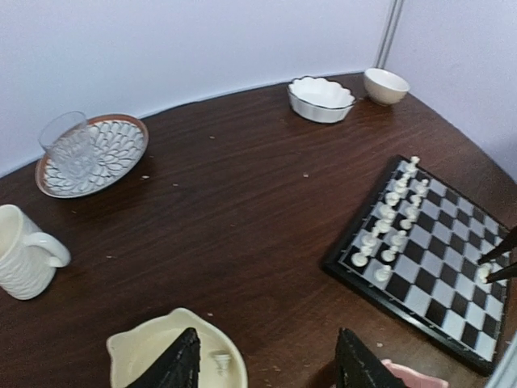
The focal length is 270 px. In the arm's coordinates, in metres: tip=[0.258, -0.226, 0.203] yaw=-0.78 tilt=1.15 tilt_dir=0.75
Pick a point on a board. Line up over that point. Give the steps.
Board: at (433, 288)
Going straight down, the gripper lands at: (252, 378)
Gap right in the image: about 0.227 m
Gap up in the image: about 0.089 m
Image right, in the arm's axes = (cos(yaw), sin(yaw)) = (cos(-0.78), sin(-0.78)) = (0.711, -0.703)
Image up, in the arm's axes = (-sin(yaw), cos(yaw)) = (0.703, 0.711)
Move = gap right * image right + gap up * image up = 0.227 * (0.711, -0.703) + 0.089 * (0.703, 0.711) = (0.224, -0.096) m
New position = tip + move = (0.258, -0.226) + (0.224, -0.096) = (0.482, -0.322) m
Length of the move = sqrt(0.224^2 + (-0.096)^2) = 0.244 m
Lined up already (within 0.02 m)? 0.244 >= 0.02, so no
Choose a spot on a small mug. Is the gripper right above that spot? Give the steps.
Small mug: at (31, 254)
Going straight down, the gripper lands at: (252, 378)
Gap right in the image: about -0.268 m
Gap up in the image: about 0.085 m
Image right, in the arm's axes = (cos(yaw), sin(yaw)) = (cos(-0.78), sin(-0.78)) = (0.711, -0.703)
Image up, in the arm's axes = (-sin(yaw), cos(yaw)) = (0.703, 0.711)
Move = gap right * image right + gap up * image up = -0.268 * (0.711, -0.703) + 0.085 * (0.703, 0.711) = (-0.131, 0.249) m
New position = tip + move = (0.258, -0.226) + (-0.131, 0.249) = (0.127, 0.023) m
Length of the move = sqrt((-0.131)^2 + 0.249^2) = 0.281 m
Lined up (within 0.02 m)? 0.281 >= 0.02, so no
